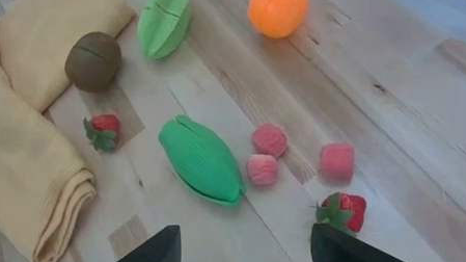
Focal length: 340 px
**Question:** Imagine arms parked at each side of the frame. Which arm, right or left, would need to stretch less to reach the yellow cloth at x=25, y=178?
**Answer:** Left

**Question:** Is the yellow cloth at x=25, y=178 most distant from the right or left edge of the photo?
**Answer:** Right

